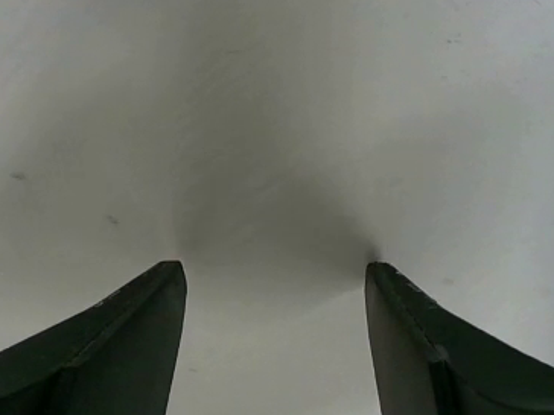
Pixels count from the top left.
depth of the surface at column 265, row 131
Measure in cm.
13.1 centimetres.
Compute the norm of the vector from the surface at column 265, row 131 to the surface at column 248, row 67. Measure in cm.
1.5 centimetres.
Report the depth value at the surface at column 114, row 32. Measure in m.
0.120 metres.
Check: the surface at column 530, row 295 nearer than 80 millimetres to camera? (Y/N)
N.
